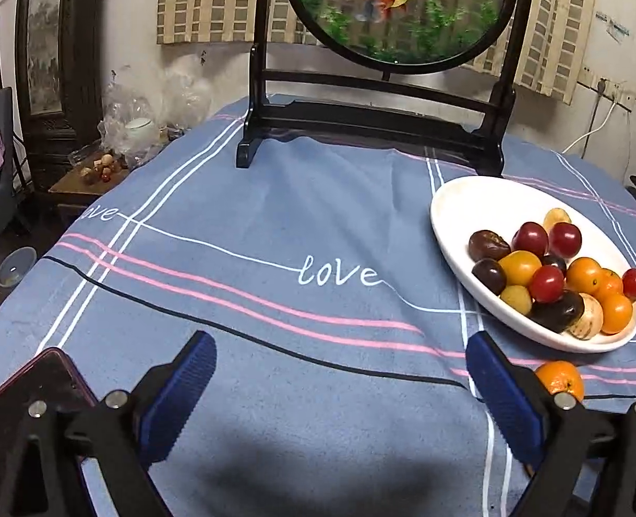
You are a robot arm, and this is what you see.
- How far does point x=286, y=397 lie from the point of view of this shot (millimetres)? Roughly is fine.
- 175 mm.
- How far does point x=572, y=177 lie from the point of view of this shot (millimetres)? Roughly is fine.
- 428 mm.
- How far does point x=517, y=283 lie from the point of view of this shot (millimetres)? Roughly is fine.
- 218 mm.
- How far does point x=90, y=79 lie from the point of view of this shot (millimetres)? Roughly is fine.
- 917 mm.
